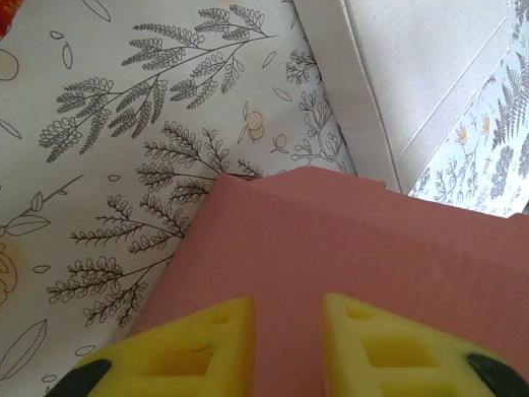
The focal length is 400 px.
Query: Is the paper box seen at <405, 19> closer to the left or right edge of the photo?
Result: Right
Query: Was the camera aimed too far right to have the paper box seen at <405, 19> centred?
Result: No
